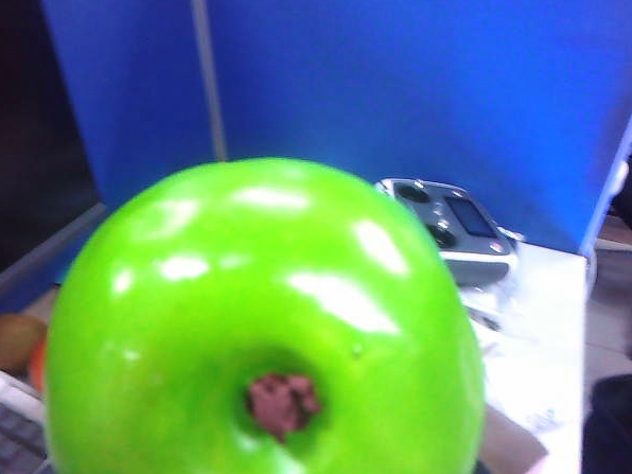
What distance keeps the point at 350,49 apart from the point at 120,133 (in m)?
0.33

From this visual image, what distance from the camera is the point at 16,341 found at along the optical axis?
47.2cm

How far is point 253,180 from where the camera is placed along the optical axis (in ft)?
0.27

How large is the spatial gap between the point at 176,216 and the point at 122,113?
635 millimetres

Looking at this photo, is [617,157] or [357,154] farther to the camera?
[357,154]

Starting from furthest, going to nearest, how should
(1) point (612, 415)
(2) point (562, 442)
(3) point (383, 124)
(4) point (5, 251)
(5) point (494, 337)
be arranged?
(1) point (612, 415) > (3) point (383, 124) > (5) point (494, 337) > (2) point (562, 442) > (4) point (5, 251)

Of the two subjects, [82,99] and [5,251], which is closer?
[5,251]

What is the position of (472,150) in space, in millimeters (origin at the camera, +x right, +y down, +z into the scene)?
(205, -114, 631)

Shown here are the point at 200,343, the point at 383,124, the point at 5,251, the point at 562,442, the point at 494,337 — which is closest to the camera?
the point at 200,343

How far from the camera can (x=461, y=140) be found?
62.9 centimetres

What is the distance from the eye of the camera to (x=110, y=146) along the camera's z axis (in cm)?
64.8

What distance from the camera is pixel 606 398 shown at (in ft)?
3.78

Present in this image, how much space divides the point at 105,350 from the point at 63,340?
0.033ft

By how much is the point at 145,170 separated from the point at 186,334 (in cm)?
69.2

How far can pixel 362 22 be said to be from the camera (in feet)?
1.96

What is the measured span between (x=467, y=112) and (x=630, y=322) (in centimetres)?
142.6

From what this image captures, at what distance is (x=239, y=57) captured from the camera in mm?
692

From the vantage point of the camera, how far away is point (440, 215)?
602mm

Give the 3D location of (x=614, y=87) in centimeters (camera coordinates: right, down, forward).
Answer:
(32.7, -16.4, 52.7)

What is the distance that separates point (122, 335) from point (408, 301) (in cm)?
4.2

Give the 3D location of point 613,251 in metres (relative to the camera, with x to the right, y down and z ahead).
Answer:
(1.154, 0.057, 1.872)

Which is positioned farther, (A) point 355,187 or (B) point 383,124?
(B) point 383,124

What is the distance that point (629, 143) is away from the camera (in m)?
0.56
